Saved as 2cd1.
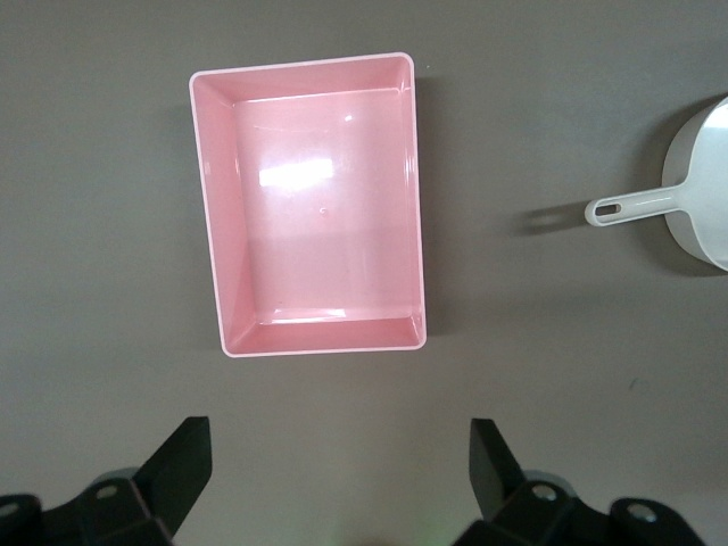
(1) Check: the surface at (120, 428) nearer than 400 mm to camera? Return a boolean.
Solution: false
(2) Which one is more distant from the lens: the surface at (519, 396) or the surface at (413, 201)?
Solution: The surface at (519, 396) is deeper.
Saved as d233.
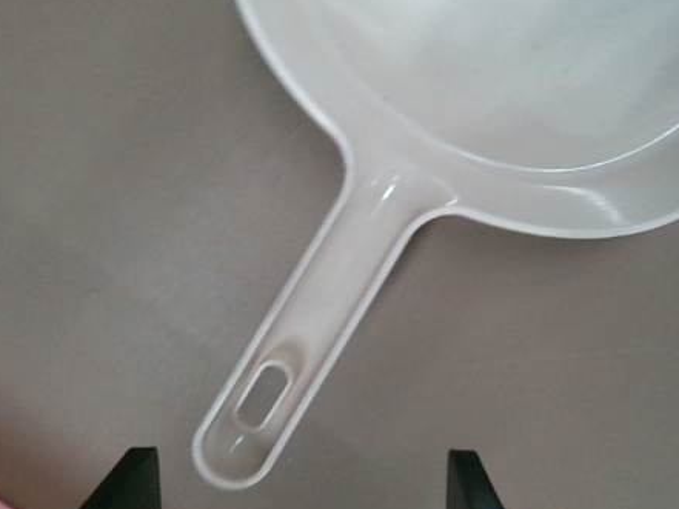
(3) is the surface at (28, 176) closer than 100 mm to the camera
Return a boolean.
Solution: false
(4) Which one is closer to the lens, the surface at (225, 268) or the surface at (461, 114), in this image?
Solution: The surface at (461, 114) is the nearer one.
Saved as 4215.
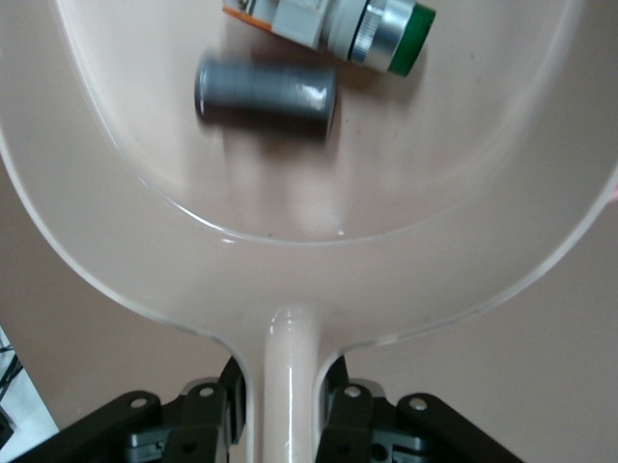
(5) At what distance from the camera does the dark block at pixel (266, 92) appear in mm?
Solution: Close to 162 mm.
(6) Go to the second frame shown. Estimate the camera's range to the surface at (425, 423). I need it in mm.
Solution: 307 mm or so.
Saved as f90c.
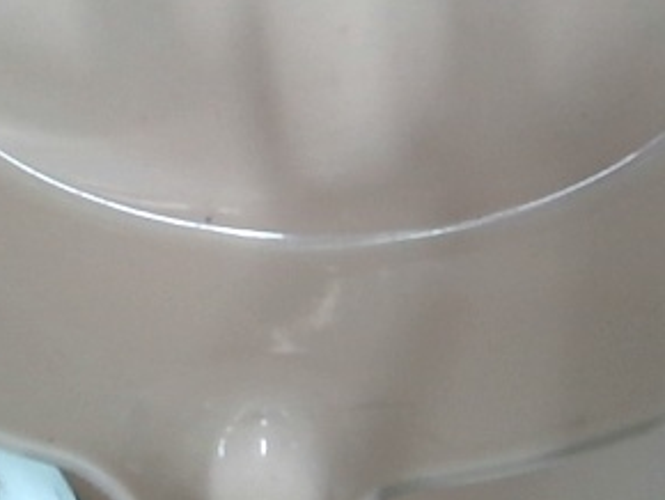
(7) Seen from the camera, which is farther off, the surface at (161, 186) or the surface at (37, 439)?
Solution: That's the surface at (161, 186).
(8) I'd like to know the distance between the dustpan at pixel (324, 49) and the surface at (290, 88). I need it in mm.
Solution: Just about 11 mm.
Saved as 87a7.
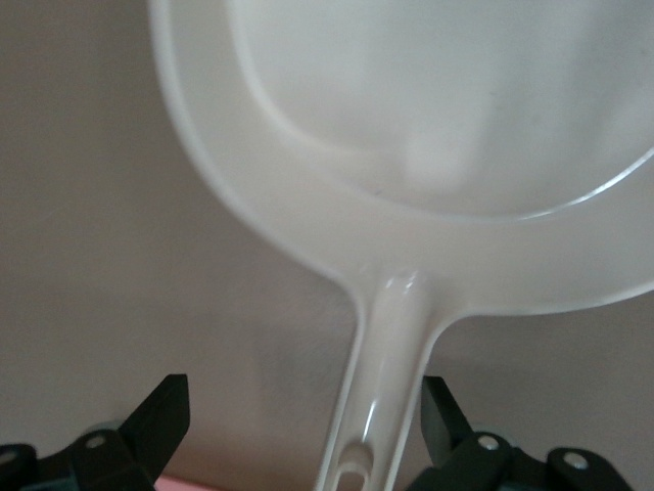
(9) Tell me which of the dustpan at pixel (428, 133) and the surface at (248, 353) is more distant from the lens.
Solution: The more distant is the surface at (248, 353).
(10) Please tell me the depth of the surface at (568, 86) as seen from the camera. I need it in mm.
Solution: The depth is 166 mm.
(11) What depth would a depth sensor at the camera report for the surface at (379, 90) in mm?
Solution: Close to 179 mm.
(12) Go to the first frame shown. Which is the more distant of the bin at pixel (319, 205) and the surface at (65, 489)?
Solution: The more distant is the surface at (65, 489).
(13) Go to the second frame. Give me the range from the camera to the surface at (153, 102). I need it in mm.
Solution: It's roughly 275 mm from the lens.
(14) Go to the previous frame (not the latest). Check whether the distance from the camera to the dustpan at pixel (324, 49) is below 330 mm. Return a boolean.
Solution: true
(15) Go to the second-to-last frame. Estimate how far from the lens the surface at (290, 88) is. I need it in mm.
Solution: Roughly 182 mm.
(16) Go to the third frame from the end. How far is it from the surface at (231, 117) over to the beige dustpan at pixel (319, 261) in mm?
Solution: 78 mm
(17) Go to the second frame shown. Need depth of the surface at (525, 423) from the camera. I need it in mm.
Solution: Depth: 300 mm.
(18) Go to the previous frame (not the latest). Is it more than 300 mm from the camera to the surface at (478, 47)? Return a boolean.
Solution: false
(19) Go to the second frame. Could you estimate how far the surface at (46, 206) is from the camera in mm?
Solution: It's 297 mm away.
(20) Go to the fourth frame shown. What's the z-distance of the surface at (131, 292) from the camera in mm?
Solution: 174 mm from the camera.
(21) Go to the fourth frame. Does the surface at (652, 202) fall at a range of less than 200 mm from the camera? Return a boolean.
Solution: true
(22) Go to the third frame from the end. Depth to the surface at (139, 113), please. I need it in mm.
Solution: About 179 mm from the camera.
